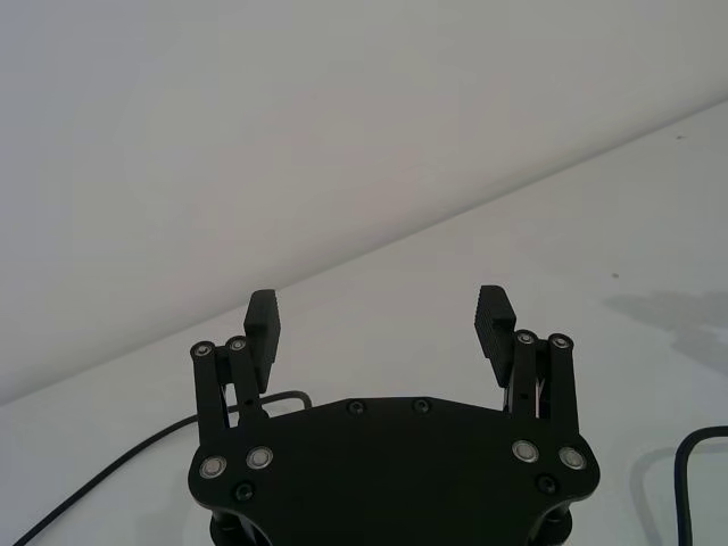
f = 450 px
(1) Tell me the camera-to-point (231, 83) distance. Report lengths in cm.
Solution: 38
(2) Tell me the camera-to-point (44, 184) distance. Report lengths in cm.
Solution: 34
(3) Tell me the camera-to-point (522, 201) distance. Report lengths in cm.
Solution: 54
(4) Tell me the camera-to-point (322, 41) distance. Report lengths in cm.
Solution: 40
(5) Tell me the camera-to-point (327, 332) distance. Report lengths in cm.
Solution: 44
